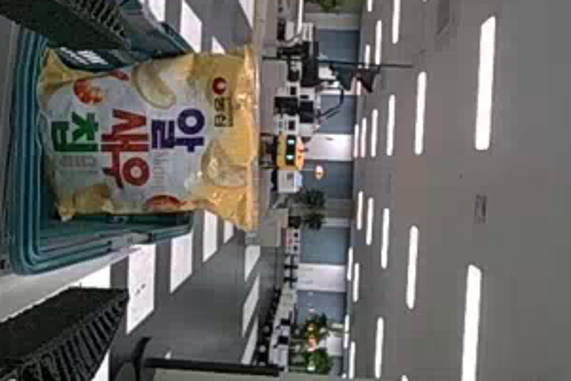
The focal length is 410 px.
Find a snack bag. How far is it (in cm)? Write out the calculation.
Position in the image: (150, 124)
Opposite edges: (147, 64), (148, 212)
Size in pixels = sqrt((148 - 147)**2 + (212 - 64)**2) = 148 px
Actual size ~ 15.0 cm
Distance = focal length * actual size / size in pixels = 410 * 15.0 / 148 = 41.6 cm
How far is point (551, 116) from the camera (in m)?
2.88
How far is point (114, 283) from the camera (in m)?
2.24
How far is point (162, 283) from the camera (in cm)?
296.2
